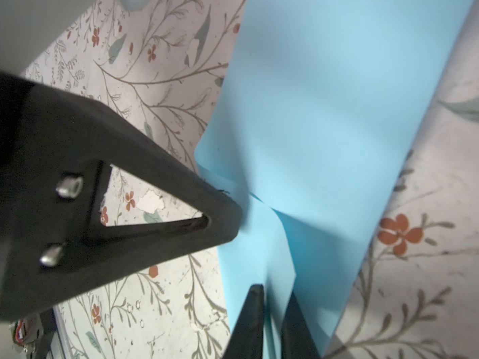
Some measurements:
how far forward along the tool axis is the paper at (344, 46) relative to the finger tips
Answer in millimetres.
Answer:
36 mm
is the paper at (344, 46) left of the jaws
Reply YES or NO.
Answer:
NO
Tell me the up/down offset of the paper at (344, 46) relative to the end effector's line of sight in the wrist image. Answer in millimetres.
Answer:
up: 88 mm
